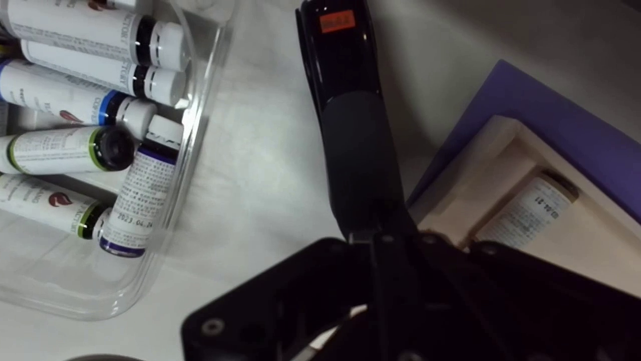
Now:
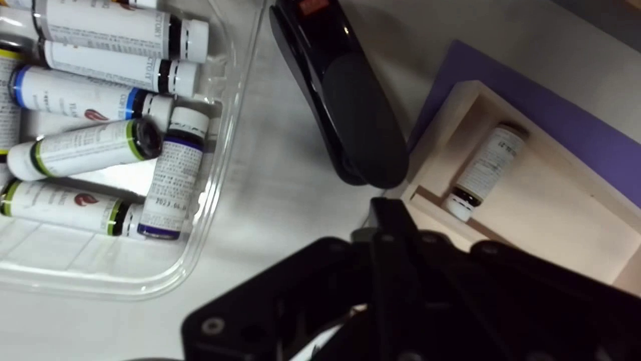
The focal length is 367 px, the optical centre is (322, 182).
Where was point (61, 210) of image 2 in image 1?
[34, 208]
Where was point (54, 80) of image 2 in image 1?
[31, 77]
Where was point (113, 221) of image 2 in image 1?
[84, 225]
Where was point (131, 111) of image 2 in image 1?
[105, 115]
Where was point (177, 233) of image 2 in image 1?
[140, 251]
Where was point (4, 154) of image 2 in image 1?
out of view
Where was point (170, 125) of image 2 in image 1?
[146, 134]
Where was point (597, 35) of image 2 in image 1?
out of view
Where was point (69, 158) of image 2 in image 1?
[38, 160]
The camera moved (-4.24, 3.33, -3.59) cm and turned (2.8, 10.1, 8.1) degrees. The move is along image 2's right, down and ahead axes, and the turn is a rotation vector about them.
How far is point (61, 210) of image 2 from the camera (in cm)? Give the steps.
Match in image 1: (34, 208)
Lens distortion: small
Without the rotation = (34, 208) rotated by (-2.8, -10.1, -8.1) degrees = (-82, 286)
Shift in x = -82 − 61 = -143 px
Pixels from centre = -82 − 322 = -404 px
Depth = (focal length × move right − pixels from centre × move ahead) / shift = (367 × (-4.24) − (-404) × (-3.59)) / (-143) = (-1556.08 − 1450.36) / (-143) = -3006.44 / (-143) = 21.0 cm
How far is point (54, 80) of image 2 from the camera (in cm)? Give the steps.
Match in image 1: (31, 77)
Lens distortion: small
Without the rotation = (31, 77) rotated by (-2.8, -10.1, -8.1) degrees = (-102, 133)
Shift in x = -102 − 54 = -156 px
Pixels from centre = -102 − 322 = -424 px
Depth = (focal length × move right − pixels from centre × move ahead) / shift = (367 × (-4.24) − (-424) × (-3.59)) / (-156) = (-1556.08 − 1522.16) / (-156) = -3078.24 / (-156) = 19.7 cm
